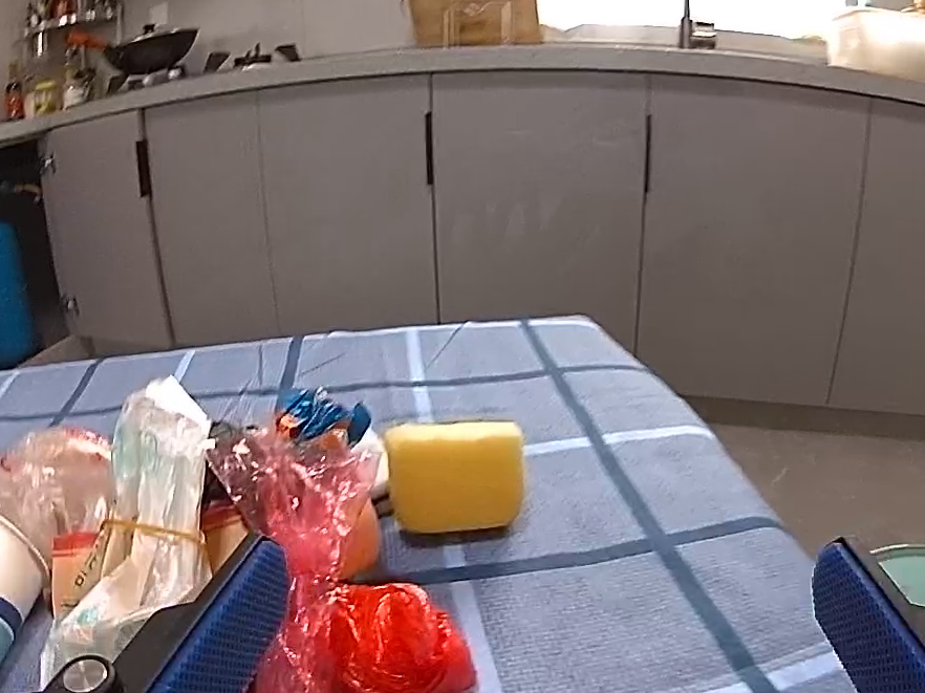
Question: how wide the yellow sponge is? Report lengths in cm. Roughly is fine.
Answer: The width of the yellow sponge is 7 cm.

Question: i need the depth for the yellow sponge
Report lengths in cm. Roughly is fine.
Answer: The yellow sponge lies at roughly 32 cm from the camera.

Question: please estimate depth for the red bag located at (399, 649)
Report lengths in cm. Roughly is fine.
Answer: From the lens, the red bag located at (399, 649) is about 22 cm away.

